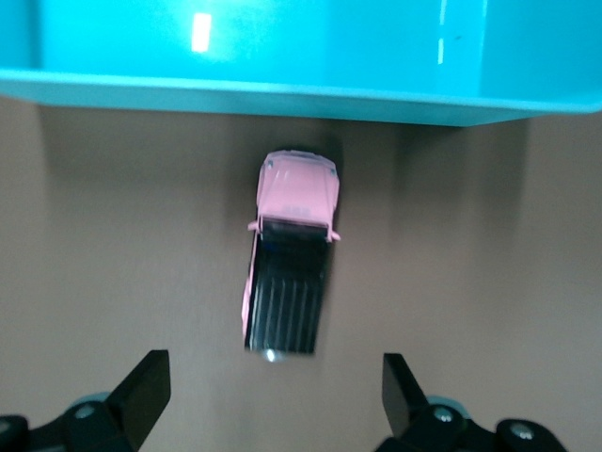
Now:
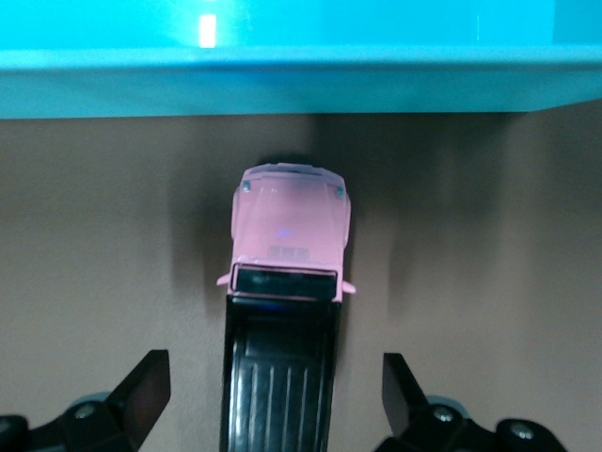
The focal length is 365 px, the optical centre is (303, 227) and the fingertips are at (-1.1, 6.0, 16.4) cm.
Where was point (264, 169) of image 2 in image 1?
[282, 153]
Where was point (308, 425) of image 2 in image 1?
[306, 320]
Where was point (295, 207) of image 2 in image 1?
[302, 181]
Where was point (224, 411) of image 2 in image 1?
[252, 310]
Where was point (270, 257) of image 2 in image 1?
[284, 213]
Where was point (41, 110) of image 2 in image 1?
[118, 104]
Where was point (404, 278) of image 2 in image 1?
[374, 236]
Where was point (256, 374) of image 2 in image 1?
[273, 285]
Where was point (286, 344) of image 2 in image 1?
[295, 265]
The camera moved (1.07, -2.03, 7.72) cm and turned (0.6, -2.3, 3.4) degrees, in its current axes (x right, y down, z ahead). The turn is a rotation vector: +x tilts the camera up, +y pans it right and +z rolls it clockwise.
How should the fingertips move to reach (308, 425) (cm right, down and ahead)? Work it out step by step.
Match in image 1: (306, 320)
Lens distortion: small
With the camera's turn undone = (306, 320) rotated by (-0.6, 2.3, -3.4) degrees = (326, 323)
Parallax in y = 323 - 425 = -102 px
Pixels from centre = 323 - 227 = 96 px
Depth = (focal length * move down - pixels from centre * move ahead) / parallax = (365 * (-2.03) - 96 * 7.72) / (-102) = (-740.95 - 741.12) / (-102) = -1482.07 / (-102) = 14.5 cm
Right of the camera = (x - centre x) * depth / focal length = (308 - 303) * 14.5 / 365 = 0.2 cm
Down from the camera = (y - centre y) * depth / focal length = (425 - 227) * 14.5 / 365 = 7.9 cm
Offset = (right, down, depth) - fingertips = (0.2, 7.9, 14.5) - (-1.1, 6.0, 16.4) = (1.3, 1.9, -1.9) cm
Between the fingers? maybe
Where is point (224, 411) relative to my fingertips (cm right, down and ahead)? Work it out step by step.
Match in image 1: (252, 310)
Lens distortion: small
With the camera's turn undone = (252, 310) rotated by (-0.6, 2.3, -3.4) degrees = (272, 316)
Parallax in y = 316 - 411 = -95 px
Pixels from centre = 316 - 227 = 89 px
Depth = (focal length * move down - pixels from centre * move ahead) / parallax = (365 * (-2.03) - 89 * 7.72) / (-95) = (-740.95 - 687.08) / (-95) = -1428.03 / (-95) = 15.0 cm
Right of the camera = (x - centre x) * depth / focal length = (224 - 303) * 15.0 / 365 = -3.2 cm
Down from the camera = (y - centre y) * depth / focal length = (411 - 227) * 15.0 / 365 = 7.6 cm
Offset = (right, down, depth) - fingertips = (-3.2, 7.6, 15.0) - (-1.1, 6.0, 16.4) = (-2.1, 1.6, -1.4) cm
Between the fingers? maybe
